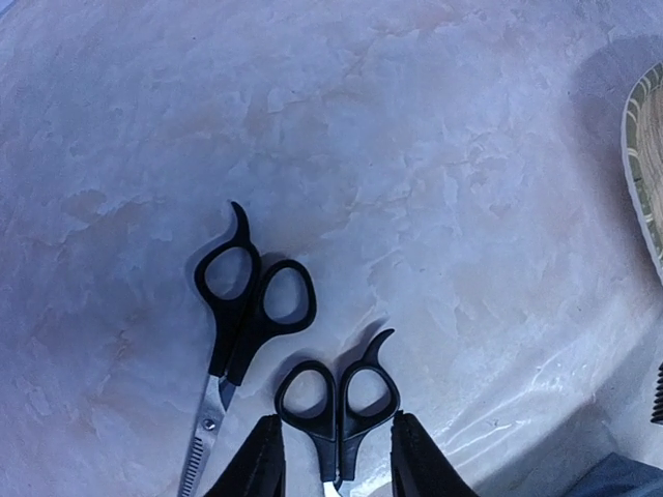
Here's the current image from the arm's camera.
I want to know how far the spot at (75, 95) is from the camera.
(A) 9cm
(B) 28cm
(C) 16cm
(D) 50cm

C

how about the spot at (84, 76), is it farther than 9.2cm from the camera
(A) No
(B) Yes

B

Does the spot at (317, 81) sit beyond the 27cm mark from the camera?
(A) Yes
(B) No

B

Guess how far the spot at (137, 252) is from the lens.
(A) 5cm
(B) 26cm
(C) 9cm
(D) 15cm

D

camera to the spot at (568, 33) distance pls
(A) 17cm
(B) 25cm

A

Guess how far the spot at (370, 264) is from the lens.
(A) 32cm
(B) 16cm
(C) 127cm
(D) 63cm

B

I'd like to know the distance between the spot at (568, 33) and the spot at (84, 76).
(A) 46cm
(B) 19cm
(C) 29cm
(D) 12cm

C

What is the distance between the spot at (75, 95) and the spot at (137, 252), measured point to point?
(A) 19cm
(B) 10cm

B

